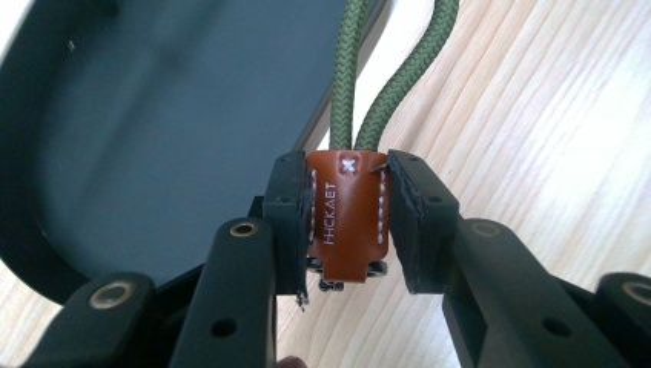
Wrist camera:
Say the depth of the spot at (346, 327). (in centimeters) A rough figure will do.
The depth is 19cm.
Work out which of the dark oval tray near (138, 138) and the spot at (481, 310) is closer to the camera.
That would be the spot at (481, 310).
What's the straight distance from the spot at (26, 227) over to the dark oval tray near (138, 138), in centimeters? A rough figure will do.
approx 9cm
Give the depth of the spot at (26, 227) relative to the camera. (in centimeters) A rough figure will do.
Depth: 20cm.
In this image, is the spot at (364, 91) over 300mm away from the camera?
No.
